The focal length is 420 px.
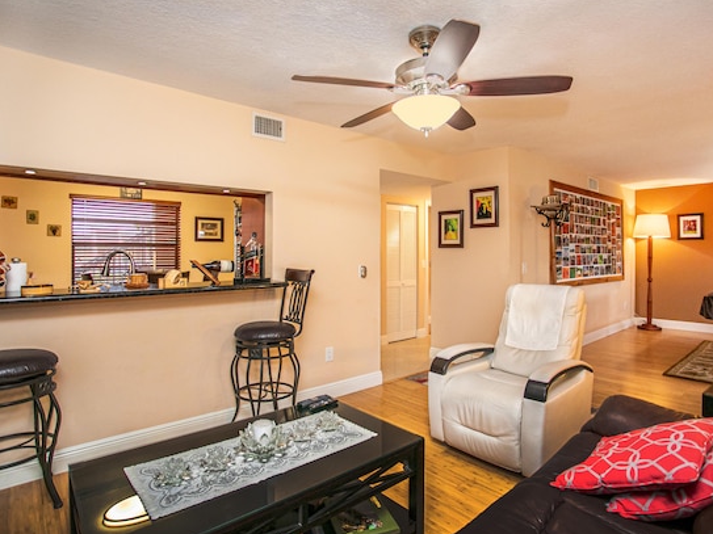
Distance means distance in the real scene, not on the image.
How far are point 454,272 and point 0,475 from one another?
411 centimetres

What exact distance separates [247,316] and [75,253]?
1326 mm

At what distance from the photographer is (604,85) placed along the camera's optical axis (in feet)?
9.05

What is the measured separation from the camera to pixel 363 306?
13.2ft

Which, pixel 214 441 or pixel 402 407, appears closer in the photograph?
pixel 214 441

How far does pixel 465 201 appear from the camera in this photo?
4.72 metres

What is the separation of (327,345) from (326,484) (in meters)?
2.30

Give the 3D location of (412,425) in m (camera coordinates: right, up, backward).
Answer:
(0.42, -1.17, -3.07)

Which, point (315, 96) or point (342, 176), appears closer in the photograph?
point (315, 96)

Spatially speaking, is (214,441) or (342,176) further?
(342,176)

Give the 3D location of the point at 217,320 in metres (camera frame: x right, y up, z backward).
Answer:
(-1.03, -0.40, -3.14)

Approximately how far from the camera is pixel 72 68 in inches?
100

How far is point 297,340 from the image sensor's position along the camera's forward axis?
140 inches

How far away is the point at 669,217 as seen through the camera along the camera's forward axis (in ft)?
22.8

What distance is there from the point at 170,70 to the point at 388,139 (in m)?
2.10

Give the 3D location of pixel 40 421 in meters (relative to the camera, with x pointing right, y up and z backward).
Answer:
(-1.83, -0.90, -2.47)

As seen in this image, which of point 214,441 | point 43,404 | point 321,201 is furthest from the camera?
point 321,201

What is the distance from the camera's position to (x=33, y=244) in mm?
3029

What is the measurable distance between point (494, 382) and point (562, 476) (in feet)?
3.62

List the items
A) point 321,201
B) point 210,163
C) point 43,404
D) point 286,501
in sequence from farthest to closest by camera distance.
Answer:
point 321,201, point 210,163, point 43,404, point 286,501

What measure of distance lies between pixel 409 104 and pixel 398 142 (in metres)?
2.39

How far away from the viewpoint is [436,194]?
16.4 ft

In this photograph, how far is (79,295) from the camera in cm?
238
